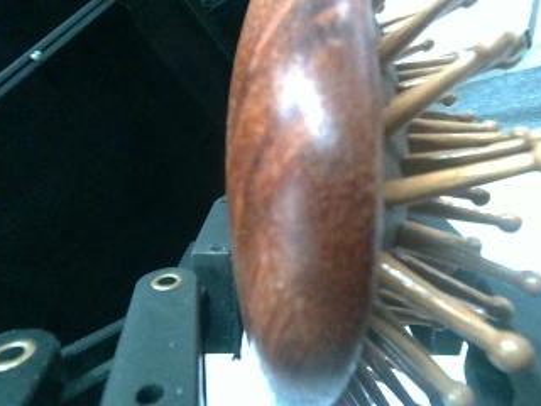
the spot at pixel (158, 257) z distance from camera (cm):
131.8
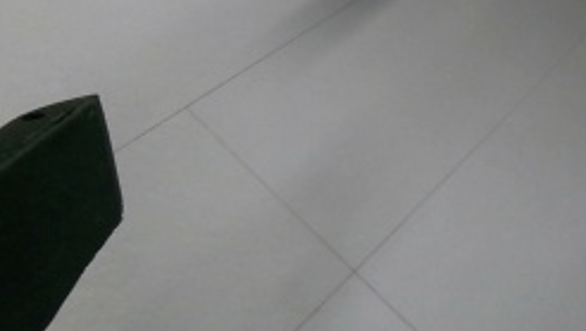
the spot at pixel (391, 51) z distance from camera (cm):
23.9
